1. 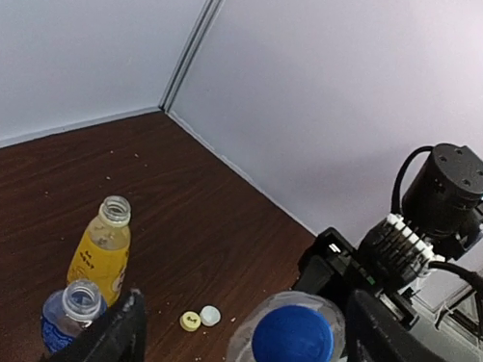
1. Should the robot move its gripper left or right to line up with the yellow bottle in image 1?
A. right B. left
B.
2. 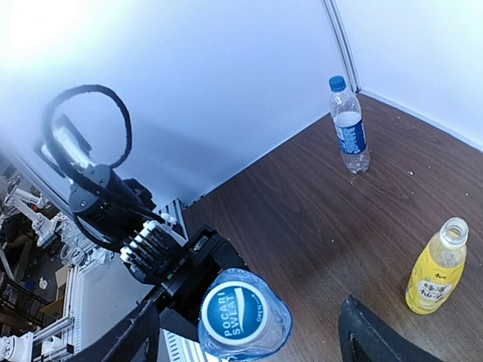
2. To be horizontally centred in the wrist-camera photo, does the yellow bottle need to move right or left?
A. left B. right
A.
